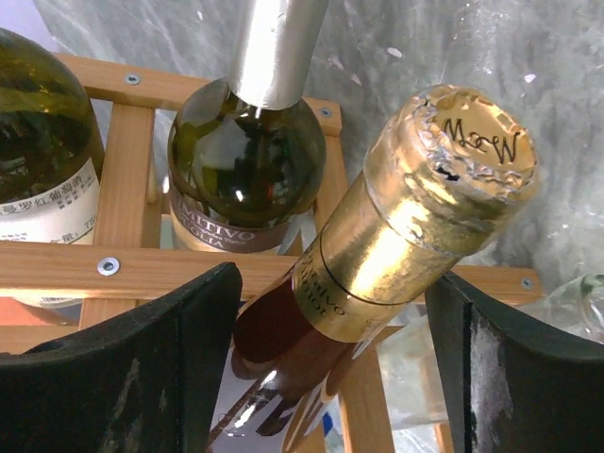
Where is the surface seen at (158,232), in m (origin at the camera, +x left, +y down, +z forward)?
(0.072, 0.003, 0.216)

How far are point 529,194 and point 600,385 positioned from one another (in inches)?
1.17

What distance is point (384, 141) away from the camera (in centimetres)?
6.8

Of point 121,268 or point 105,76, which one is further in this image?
point 105,76

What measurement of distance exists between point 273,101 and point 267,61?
0.017m

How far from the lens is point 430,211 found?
0.065 m

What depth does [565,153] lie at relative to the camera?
0.568 feet

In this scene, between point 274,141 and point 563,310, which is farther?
point 274,141

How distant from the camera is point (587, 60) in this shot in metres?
0.147

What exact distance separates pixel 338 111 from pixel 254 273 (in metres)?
0.114

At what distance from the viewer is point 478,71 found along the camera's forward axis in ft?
0.587

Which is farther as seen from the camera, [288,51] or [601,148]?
[601,148]

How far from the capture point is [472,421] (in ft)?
0.306

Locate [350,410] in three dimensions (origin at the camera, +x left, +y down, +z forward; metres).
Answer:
(-0.021, 0.078, 0.173)

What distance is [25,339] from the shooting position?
271 mm

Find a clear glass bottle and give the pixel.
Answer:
(602,307)

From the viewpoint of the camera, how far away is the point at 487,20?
16.4 centimetres

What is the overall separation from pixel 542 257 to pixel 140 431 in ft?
0.697
